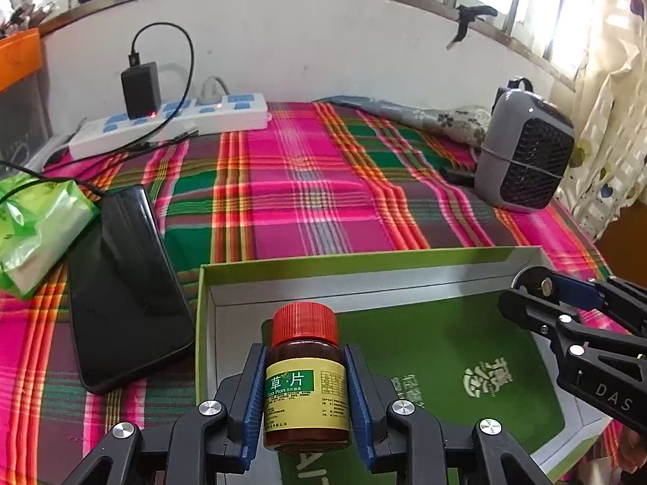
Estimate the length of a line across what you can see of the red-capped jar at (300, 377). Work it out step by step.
Physical size ≈ 2.8 cm
Edges: (265, 377), (345, 377)
Size in pixels = 345 - 265 = 80 px
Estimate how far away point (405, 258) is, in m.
0.155
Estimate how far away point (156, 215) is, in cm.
19.9
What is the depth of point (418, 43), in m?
0.331
